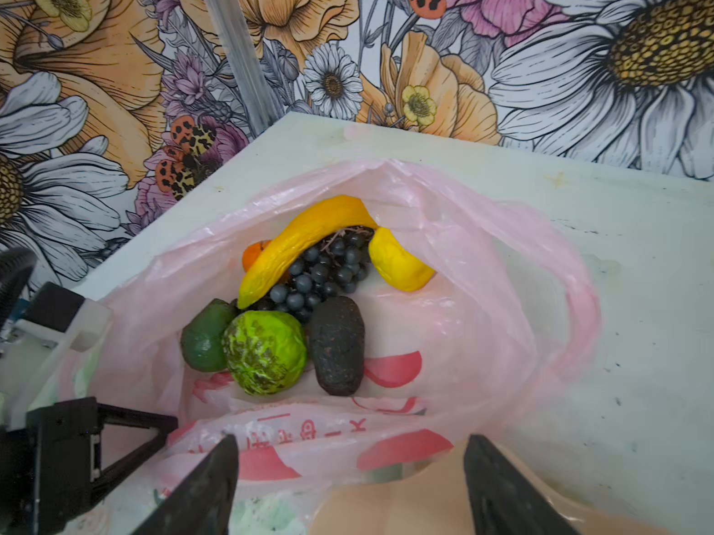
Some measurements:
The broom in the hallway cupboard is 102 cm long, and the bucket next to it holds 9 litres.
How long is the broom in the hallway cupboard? The broom is 102 cm long.
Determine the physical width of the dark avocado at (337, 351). 5.0 cm.
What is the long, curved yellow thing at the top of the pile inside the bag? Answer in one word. Banana
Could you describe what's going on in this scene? An open pink plastic bag holding several pieces of fruit, some of which look artificial, sits on a pale tabletop. Behind it is a wall covered in large illustrated flowers, and dark gripper parts reach in from the lower edge and left side.
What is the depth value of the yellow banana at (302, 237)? 30.4 cm.
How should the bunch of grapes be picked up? Grip the bunch gently and lift it slowly so that no grapes get squashed or pulled off.
